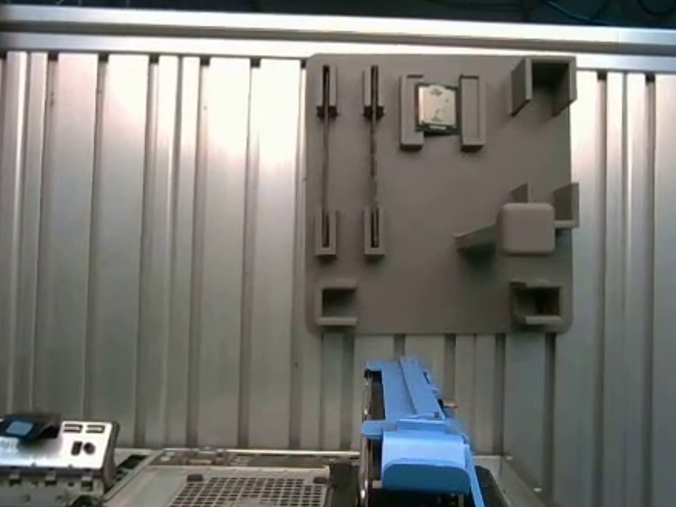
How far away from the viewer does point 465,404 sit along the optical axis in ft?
1.543

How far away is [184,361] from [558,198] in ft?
1.026

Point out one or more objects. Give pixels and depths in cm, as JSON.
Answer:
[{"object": "disk", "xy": [411, 456], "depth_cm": 12.0}, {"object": "grey fixture plate", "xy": [435, 187], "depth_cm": 46.9}]

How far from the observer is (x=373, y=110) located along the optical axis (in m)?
0.451

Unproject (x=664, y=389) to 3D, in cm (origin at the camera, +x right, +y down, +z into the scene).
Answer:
(25.9, 10.8, 46.6)

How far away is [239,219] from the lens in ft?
1.575

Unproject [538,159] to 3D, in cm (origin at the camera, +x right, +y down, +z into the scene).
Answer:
(15.7, -7.4, 47.0)

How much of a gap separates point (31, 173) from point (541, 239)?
15.21 inches

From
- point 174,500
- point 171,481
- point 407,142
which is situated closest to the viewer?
point 174,500

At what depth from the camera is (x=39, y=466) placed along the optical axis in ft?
1.125

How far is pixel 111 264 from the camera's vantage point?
0.482 meters

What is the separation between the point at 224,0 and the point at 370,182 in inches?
40.38

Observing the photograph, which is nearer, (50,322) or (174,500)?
(174,500)

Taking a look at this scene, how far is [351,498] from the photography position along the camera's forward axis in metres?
0.133

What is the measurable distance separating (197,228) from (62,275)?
0.110 m

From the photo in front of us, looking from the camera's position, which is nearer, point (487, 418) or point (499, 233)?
point (499, 233)

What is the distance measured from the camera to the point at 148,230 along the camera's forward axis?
1.585ft

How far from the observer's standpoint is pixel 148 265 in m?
0.481
